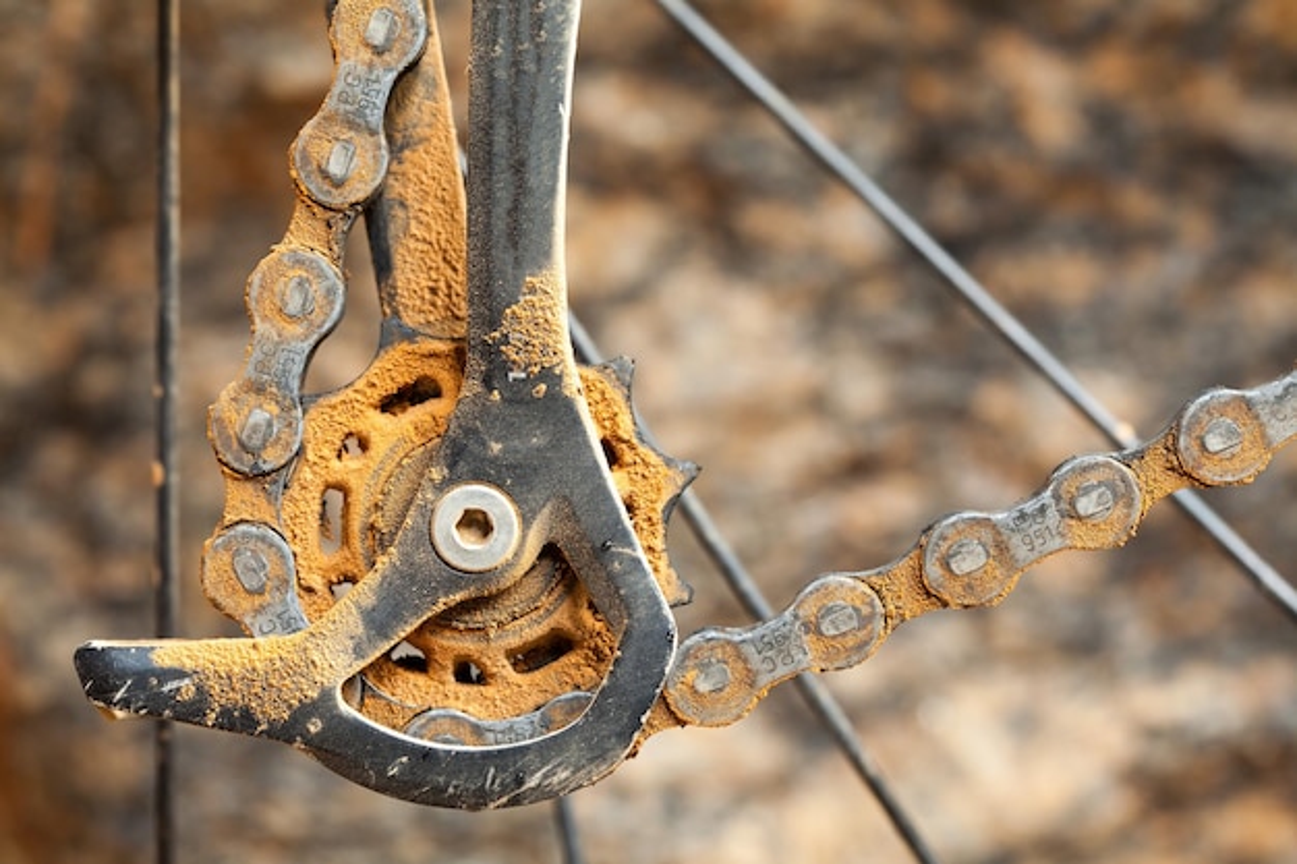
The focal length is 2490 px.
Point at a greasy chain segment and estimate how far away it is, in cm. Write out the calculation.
Location: (983, 554)
Edge pixels: (666, 697), (1293, 405)
Apparent size = sqrt((1293 - 666)^2 + (697 - 405)^2) = 692 px
Physical size ≈ 6.4 cm
Distance = focal length * physical size / apparent size = 2490 * 6.4 / 692 = 23.0 cm
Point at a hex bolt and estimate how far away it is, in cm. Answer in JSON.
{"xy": [475, 527], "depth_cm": 22.2}
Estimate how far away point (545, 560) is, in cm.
22.7
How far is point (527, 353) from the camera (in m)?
0.222
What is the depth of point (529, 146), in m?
0.219
